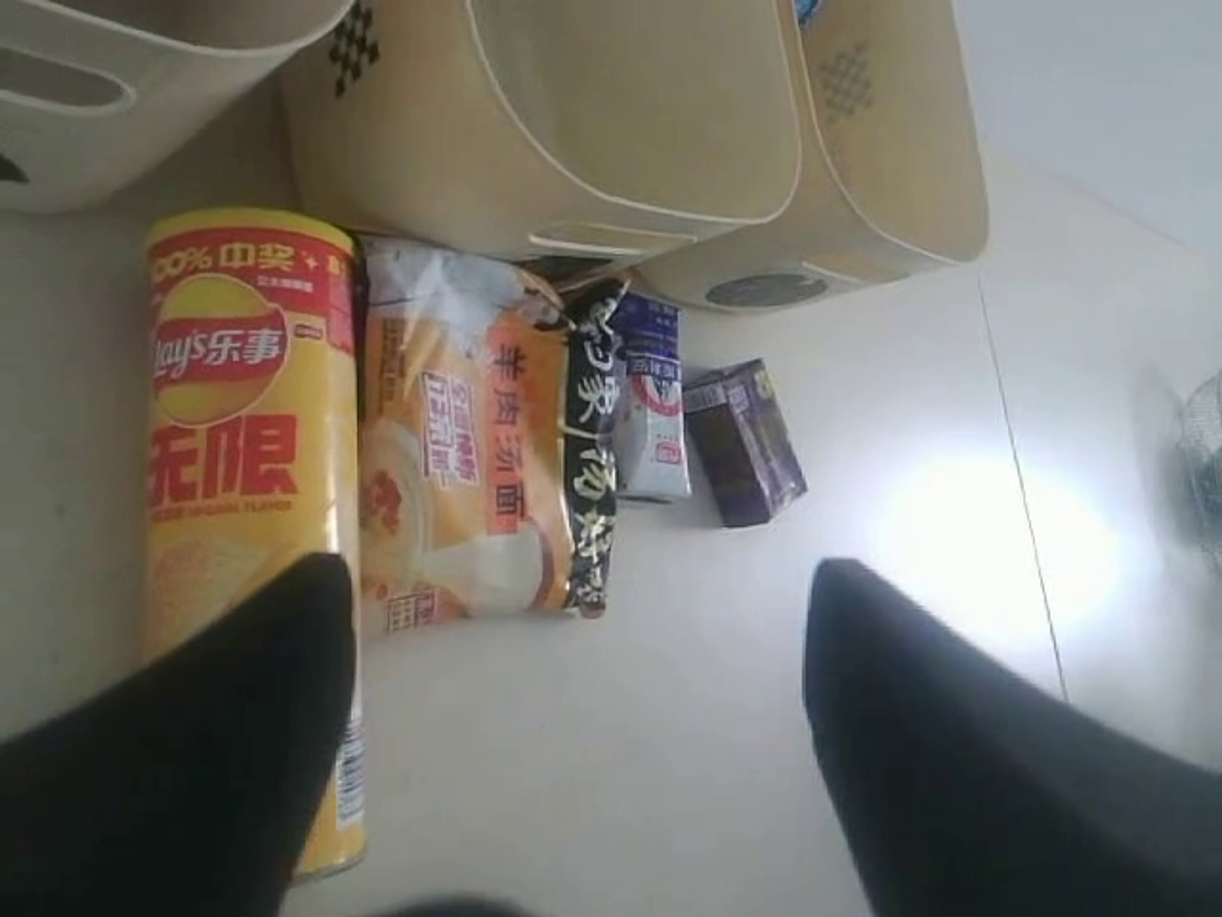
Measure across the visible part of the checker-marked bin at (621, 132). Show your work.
Actual size ≈ 20.6 cm
Opposite edges: (293, 137), (797, 137)
Apparent size = 797 - 293 = 504 px
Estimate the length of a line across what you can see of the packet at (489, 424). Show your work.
Actual size ≈ 14.4 cm
Opposite edges: (487, 615), (492, 260)
Apparent size = sqrt((492 - 487)^2 + (615 - 260)^2) = 355 px
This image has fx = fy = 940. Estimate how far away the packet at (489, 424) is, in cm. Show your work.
Distance = focal length * actual size / apparent size = 940 * 14.4 / 355 = 38.1 cm
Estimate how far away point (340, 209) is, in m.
0.370
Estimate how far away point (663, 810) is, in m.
0.461
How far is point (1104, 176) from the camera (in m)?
1.047
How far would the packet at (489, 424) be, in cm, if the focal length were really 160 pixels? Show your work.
Distance = focal length * actual size / apparent size = 160 * 14.4 / 355 = 6.5 cm
